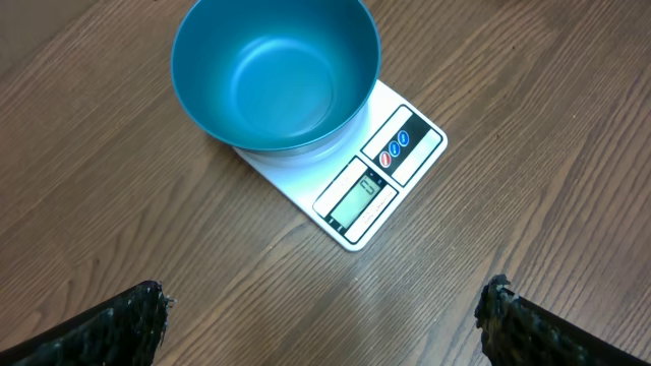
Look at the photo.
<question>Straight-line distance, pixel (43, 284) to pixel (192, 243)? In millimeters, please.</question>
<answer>151 millimeters.</answer>
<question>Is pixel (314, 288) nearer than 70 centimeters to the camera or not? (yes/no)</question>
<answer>Yes.</answer>
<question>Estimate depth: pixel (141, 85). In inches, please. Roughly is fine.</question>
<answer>15 inches.</answer>
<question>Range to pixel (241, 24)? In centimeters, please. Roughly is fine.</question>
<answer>31 centimeters.</answer>
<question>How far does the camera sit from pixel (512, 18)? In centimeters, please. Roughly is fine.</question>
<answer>38 centimeters.</answer>
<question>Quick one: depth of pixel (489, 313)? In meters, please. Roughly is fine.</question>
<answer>0.09 meters.</answer>
